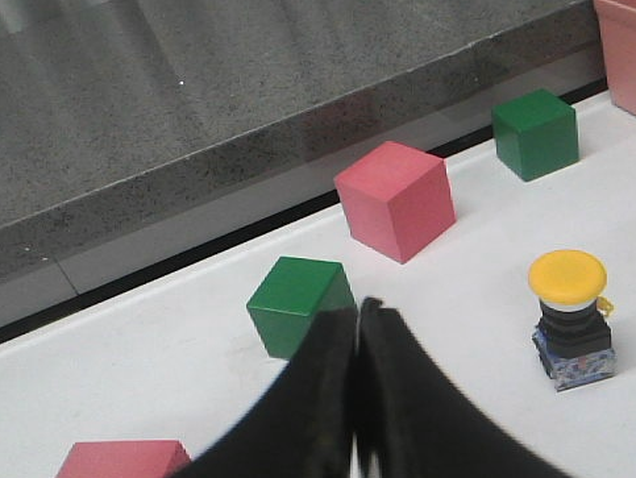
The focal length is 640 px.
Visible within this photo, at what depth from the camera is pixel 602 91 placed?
22.97 inches

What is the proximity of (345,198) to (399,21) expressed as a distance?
21.5cm

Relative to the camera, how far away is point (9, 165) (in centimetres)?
58.2

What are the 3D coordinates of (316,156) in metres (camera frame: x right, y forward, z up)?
(-0.001, 0.534, 0.069)

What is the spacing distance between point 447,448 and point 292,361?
0.112 feet

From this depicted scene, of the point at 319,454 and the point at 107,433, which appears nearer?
the point at 319,454

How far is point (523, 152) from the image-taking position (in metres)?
0.496

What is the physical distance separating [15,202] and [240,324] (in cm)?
20.3

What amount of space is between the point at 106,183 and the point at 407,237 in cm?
23.2

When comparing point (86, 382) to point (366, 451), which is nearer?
point (366, 451)

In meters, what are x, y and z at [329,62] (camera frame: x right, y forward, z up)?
(0.010, 0.570, 0.158)

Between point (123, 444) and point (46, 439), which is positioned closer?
point (123, 444)

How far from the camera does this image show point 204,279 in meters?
0.537

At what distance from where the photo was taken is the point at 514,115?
50.5cm

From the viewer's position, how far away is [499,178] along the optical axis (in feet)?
1.735

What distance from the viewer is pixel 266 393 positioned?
9.0cm

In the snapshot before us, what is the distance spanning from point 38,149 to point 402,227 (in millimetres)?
345

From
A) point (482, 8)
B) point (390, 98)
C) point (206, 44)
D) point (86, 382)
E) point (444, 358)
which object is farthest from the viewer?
point (206, 44)

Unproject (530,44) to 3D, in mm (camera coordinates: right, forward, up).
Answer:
(179, 530, 164)

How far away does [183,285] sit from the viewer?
539 millimetres

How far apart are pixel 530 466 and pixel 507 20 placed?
0.527m

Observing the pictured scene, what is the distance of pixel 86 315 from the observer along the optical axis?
0.544 metres

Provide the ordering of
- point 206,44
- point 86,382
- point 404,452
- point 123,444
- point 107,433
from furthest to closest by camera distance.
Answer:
point 206,44, point 86,382, point 107,433, point 123,444, point 404,452
